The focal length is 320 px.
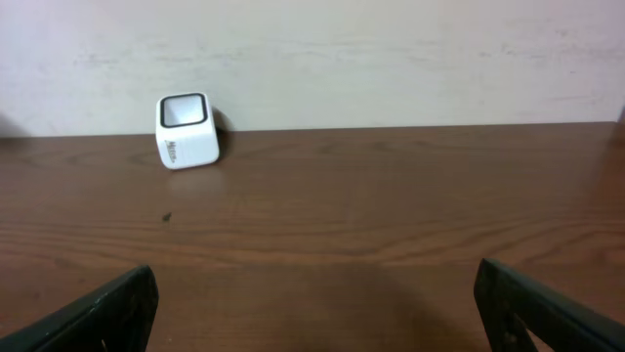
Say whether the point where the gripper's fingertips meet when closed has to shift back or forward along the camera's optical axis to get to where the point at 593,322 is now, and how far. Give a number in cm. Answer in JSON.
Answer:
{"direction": "back", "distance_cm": 3.5}

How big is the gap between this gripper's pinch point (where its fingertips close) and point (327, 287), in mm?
209

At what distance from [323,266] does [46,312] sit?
25.4 cm

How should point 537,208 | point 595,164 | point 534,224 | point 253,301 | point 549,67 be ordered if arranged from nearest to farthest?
point 253,301, point 534,224, point 537,208, point 595,164, point 549,67

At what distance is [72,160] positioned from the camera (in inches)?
21.28

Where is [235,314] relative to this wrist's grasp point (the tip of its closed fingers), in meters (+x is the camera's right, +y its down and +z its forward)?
(-0.063, 0.085, 0.177)

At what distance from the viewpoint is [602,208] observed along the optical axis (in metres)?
0.368

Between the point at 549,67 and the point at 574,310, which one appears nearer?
the point at 574,310

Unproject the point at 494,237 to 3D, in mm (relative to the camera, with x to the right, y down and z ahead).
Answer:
(197, 67, 336)

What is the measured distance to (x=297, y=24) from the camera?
1.689 feet

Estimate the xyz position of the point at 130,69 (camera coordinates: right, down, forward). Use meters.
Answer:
(-0.322, -0.188, 0.564)

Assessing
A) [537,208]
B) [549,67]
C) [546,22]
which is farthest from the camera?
[549,67]

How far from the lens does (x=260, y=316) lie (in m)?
0.269

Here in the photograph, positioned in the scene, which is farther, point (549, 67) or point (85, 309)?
point (549, 67)

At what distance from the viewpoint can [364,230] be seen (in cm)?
35.7

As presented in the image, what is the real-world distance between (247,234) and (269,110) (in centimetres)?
29.8

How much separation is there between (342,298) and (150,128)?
52.2 centimetres

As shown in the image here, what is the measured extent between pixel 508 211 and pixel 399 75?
288 mm

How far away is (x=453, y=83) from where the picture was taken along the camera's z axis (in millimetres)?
550

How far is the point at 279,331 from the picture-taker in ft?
0.839

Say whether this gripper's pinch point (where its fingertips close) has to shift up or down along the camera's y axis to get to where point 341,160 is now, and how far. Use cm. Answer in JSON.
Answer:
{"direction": "up", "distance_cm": 5.6}

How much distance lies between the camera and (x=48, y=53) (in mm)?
556

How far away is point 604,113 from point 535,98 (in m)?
0.131

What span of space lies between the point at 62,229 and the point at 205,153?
0.666 feet

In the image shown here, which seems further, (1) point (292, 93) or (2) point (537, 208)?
(1) point (292, 93)

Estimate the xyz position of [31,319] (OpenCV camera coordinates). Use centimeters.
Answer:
(-24.4, 12.7, 27.6)

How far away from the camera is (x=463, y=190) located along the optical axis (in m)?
0.413
